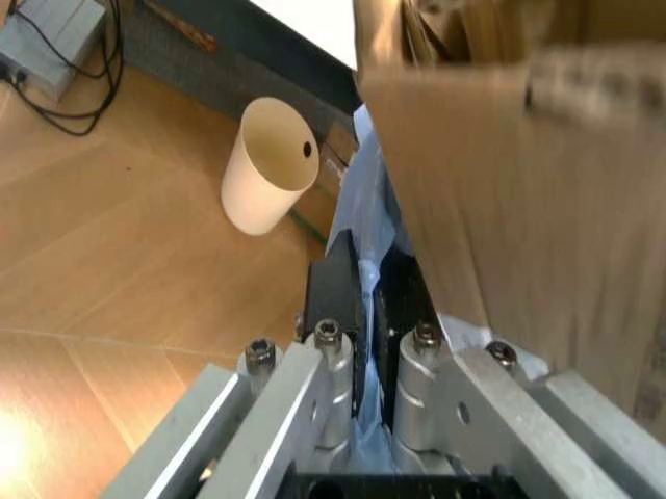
<question>When you look at this photo, can you tell me which of the two, the spot at (191, 128) or the spot at (198, 321), is positioned farther away from the camera that took it?</question>
<answer>the spot at (191, 128)</answer>
<question>When you look at this photo, can you tell me which of the two, the spot at (56, 166) or the spot at (349, 291), is positioned farther away from the camera that took it?</question>
<answer>the spot at (56, 166)</answer>
<question>When you look at this photo, can you tell me which of the two, the spot at (118, 111) or the spot at (220, 107), is positioned farther away from the camera that took it?</question>
<answer>the spot at (220, 107)</answer>
<question>What's the range from the camera to the spot at (200, 47)?</question>
<answer>around 97.6 centimeters</answer>
<question>Between the spot at (220, 107) and the spot at (118, 111), what's the distance?</question>
<answer>around 29.0 centimeters</answer>
